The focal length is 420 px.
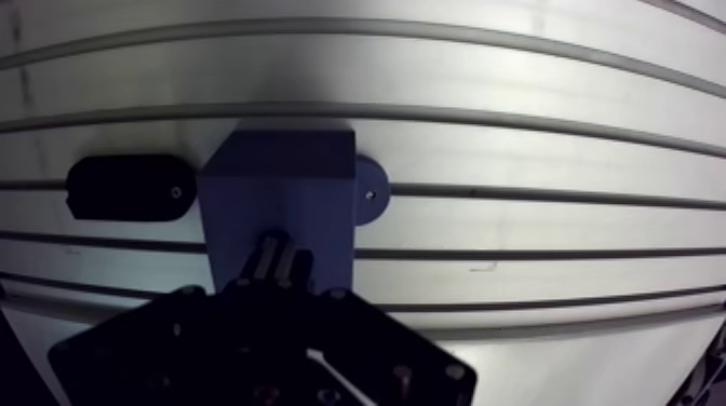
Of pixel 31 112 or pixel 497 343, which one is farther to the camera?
pixel 497 343

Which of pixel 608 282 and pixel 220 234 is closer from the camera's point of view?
pixel 220 234

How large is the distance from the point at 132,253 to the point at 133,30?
0.543 ft

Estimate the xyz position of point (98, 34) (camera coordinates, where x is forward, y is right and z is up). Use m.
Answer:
(0.205, -0.164, 0.114)

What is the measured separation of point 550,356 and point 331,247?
257mm

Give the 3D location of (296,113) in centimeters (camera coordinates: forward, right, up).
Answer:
(24.1, -3.7, 6.0)

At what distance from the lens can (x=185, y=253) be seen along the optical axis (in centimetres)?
28.5

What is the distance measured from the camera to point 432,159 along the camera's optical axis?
252mm

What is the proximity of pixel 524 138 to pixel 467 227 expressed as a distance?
0.072 m

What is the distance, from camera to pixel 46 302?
1.022 ft

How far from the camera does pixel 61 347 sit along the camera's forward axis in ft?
0.308

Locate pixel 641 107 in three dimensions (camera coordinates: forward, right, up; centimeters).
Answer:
(23.2, 19.6, 7.4)

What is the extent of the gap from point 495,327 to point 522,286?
0.047 m

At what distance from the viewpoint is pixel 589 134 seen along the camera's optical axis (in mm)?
247

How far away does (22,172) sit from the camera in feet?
0.812

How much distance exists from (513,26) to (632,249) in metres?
0.215

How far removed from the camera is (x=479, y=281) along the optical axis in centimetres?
29.9

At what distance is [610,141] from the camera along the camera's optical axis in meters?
0.245

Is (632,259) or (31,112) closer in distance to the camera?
(31,112)

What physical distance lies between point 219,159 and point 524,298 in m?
0.250

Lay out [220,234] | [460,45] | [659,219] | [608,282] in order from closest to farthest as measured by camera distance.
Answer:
[220,234]
[460,45]
[659,219]
[608,282]

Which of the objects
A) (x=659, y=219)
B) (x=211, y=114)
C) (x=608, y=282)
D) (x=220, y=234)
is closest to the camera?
(x=220, y=234)

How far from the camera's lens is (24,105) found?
22.2 cm
